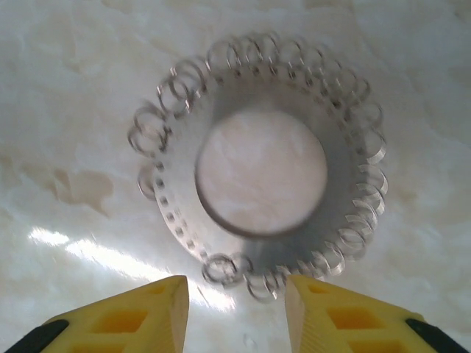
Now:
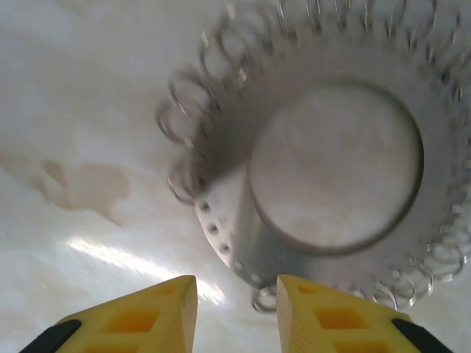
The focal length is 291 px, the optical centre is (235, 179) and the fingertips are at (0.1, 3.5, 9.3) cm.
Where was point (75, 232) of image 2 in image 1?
[75, 221]
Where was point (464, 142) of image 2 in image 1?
[357, 151]
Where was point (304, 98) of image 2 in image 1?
[233, 122]
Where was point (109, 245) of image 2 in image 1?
[99, 231]
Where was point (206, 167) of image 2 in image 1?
[163, 172]
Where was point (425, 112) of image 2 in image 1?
[325, 130]
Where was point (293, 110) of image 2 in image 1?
[226, 131]
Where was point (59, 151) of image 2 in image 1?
[65, 162]
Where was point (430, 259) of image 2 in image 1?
[340, 242]
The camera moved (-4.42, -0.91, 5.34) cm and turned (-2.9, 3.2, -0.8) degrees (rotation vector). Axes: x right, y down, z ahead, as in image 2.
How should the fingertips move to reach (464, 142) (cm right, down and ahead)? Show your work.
Match in image 1: (357, 151)
Lens distortion: small
Corrected for the turn = (357, 151) rotated by (2.9, -3.2, 0.8) degrees = (339, 138)
Shift in x = 339 - 464 = -125 px
Pixels from centre = 339 - 235 = 104 px
Depth = (focal length × move right - pixels from centre × move ahead) / shift = (291 × (-4.42) - 104 × 5.34) / (-125) = (-1286.22 - 555.36) / (-125) = -1841.58 / (-125) = 14.7 cm
Right of the camera = (x - centre x) × depth / focal length = (464 - 235) × 14.7 / 291 = 11.6 cm
Down from the camera = (y - centre y) × depth / focal length = (142 - 179) × 14.7 / 291 = -1.9 cm
Offset = (right, down, depth) - fingertips = (11.6, -1.9, 14.7) - (0.1, 3.5, 9.3) = (11.5, -5.4, 5.4) cm
Between the fingers? no
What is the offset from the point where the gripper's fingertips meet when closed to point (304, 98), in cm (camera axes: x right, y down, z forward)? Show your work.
Match in image 1: (233, 122)
Lens distortion: small
Corrected for the turn = (233, 122) rotated by (2.9, -3.2, 0.8) degrees = (218, 106)
Shift in x = 218 - 304 = -86 px
Pixels from centre = 218 - 235 = -17 px
Depth = (focal length × move right - pixels from centre × move ahead) / shift = (291 × (-4.42) - (-17) × 5.34) / (-86) = (-1286.22 - (-90.78)) / (-86) = -1195.44 / (-86) = 13.9 cm
Right of the camera = (x - centre x) × depth / focal length = (304 - 235) × 13.9 / 291 = 3.3 cm
Down from the camera = (y - centre y) × depth / focal length = (98 - 179) × 13.9 / 291 = -3.9 cm
Offset = (right, down, depth) - fingertips = (3.3, -3.9, 13.9) - (0.1, 3.5, 9.3) = (3.2, -7.4, 4.6) cm
Between the fingers? no
